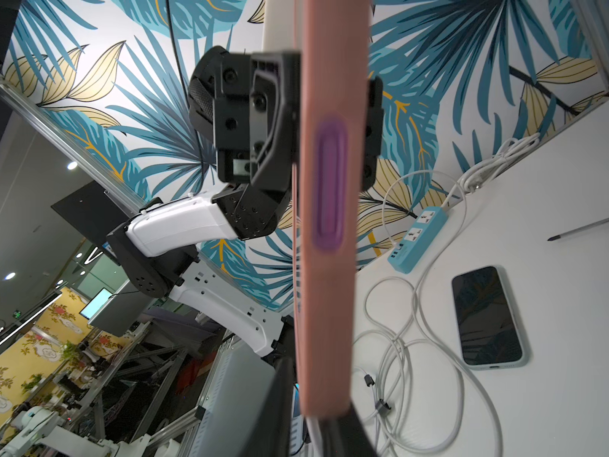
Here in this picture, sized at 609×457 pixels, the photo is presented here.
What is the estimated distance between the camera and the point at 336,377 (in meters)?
0.067

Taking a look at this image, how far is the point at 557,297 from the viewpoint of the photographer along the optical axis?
0.329 meters

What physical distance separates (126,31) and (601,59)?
0.971 metres

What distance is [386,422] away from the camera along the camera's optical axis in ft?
1.260

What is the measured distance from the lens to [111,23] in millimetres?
544

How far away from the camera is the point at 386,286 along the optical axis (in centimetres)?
57.6

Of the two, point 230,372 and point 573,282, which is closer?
point 573,282

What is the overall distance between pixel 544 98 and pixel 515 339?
514 millimetres

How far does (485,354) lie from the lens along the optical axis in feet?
1.120

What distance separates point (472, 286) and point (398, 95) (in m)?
0.396

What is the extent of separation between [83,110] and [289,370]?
2.751 feet

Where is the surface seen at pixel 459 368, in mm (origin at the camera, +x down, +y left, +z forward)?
(179, -213, 354)

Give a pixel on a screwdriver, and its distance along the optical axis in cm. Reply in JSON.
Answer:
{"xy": [595, 225], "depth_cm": 34.9}

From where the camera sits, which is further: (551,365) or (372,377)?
(372,377)

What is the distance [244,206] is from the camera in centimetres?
29.5

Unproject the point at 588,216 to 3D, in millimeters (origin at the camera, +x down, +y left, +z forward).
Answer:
(-16, -408, 365)

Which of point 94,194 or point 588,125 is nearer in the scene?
point 588,125

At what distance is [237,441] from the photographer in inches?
23.07
